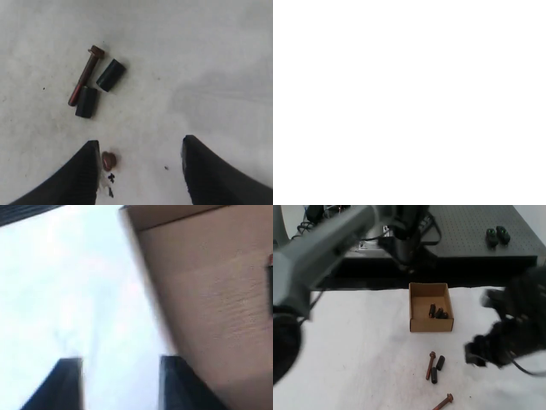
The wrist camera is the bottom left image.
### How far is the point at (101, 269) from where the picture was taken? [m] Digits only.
0.315

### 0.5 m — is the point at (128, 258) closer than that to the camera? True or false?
True.

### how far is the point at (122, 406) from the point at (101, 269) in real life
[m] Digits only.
0.097

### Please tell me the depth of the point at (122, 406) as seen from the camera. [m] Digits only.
0.300

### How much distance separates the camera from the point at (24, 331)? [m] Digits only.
0.313

